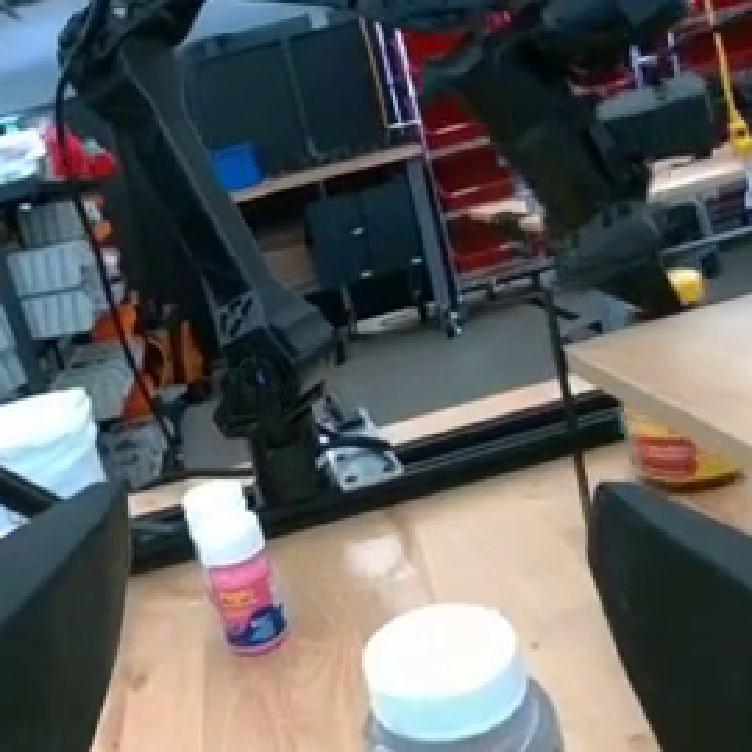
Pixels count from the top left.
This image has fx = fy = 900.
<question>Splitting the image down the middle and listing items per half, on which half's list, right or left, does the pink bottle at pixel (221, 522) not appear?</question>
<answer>right</answer>
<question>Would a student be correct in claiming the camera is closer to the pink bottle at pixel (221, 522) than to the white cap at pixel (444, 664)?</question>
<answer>no</answer>
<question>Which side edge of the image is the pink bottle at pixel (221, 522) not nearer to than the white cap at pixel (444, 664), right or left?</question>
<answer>right</answer>
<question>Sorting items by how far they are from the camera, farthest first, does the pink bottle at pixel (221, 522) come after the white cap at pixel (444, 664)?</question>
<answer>no</answer>
